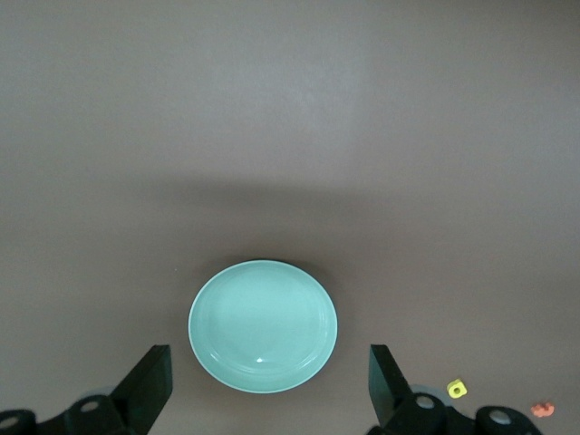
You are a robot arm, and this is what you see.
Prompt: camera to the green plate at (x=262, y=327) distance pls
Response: 19 inches

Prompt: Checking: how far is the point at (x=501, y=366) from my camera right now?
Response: 21 inches

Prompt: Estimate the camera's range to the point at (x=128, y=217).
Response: 18 inches

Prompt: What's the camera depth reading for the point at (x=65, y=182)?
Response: 17 inches

